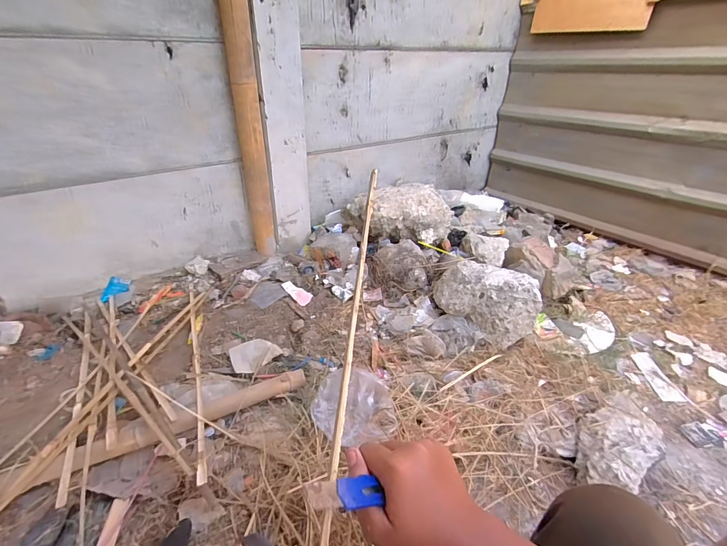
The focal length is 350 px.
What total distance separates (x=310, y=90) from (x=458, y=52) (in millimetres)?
776

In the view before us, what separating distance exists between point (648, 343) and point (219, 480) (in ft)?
4.58

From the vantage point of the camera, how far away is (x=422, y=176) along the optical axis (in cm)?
194.6

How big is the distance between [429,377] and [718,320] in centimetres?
115.3

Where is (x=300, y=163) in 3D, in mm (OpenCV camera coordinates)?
(-260, -457, 1471)

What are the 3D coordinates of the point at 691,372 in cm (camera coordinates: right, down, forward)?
(104.5, 31.5, 112.4)

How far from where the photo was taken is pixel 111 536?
2.207 ft

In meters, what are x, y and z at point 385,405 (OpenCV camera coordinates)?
(0.054, 0.323, 0.860)

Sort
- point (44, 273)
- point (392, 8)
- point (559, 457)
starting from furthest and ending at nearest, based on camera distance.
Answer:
point (392, 8)
point (44, 273)
point (559, 457)

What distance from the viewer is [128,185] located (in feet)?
3.98

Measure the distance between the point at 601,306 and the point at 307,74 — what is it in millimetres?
1437

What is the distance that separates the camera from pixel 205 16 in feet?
3.56

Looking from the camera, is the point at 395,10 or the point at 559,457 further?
the point at 395,10

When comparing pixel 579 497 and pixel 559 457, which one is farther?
pixel 559 457

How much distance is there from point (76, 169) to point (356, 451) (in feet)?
4.16

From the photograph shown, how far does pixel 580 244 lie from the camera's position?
174.4 cm

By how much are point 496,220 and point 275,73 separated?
1189mm

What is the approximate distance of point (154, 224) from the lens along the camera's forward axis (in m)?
1.32

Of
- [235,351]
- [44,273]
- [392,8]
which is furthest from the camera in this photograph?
[392,8]

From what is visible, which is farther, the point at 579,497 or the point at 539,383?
the point at 539,383

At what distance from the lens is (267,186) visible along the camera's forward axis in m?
1.43

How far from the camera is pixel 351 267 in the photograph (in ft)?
5.01

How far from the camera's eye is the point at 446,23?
1570 millimetres
